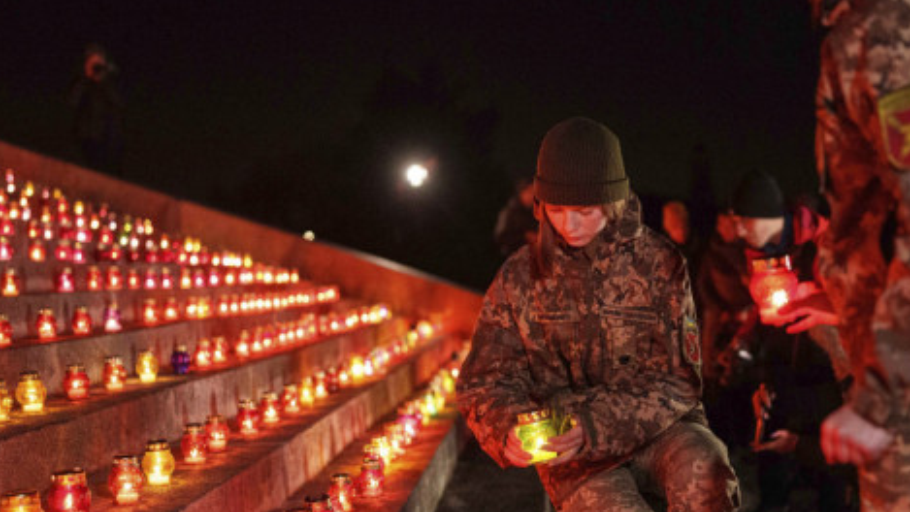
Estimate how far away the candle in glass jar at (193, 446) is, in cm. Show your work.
Endpoints: (192, 422), (194, 464)
Physical span ≈ 17.4 cm
Apparent span = sqrt((194 - 192)^2 + (464 - 422)^2) = 42 px
Focal length ≈ 1030 px
Distance = focal length * physical span / apparent span = 1030 * 17.4 / 42 = 426.7 cm
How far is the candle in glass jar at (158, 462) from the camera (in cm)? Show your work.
Endpoints: (158, 439), (158, 486)
Physical span ≈ 17.4 cm
Apparent span = 486 - 439 = 47 px
Distance = focal length * physical span / apparent span = 1030 * 17.4 / 47 = 381.3 cm
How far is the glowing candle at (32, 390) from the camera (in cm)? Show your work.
Endpoints: (31, 370), (31, 414)
Physical span ≈ 16.9 cm
Apparent span = 414 - 370 = 44 px
Distance = focal length * physical span / apparent span = 1030 * 16.9 / 44 = 395.6 cm
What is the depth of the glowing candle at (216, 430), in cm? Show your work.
Endpoints: (214, 414), (218, 452)
Physical span ≈ 16.2 cm
Apparent span = sqrt((218 - 214)^2 + (452 - 414)^2) = 38 px
Distance = focal length * physical span / apparent span = 1030 * 16.2 / 38 = 439.1 cm
